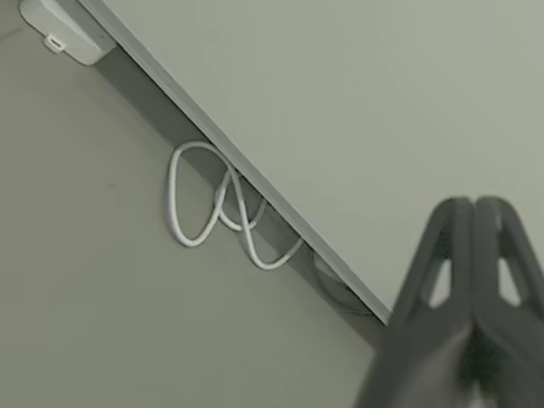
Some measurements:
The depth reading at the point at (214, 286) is 83.3 centimetres.
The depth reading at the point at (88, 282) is 72.2 centimetres.
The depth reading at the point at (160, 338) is 75.0 centimetres.
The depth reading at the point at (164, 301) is 77.5 centimetres.
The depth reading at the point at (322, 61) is 73.7 centimetres.
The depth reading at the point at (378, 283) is 89.7 centimetres.
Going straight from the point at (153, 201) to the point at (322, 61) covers 24.8 centimetres.
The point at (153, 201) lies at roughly 82.5 centimetres from the camera.
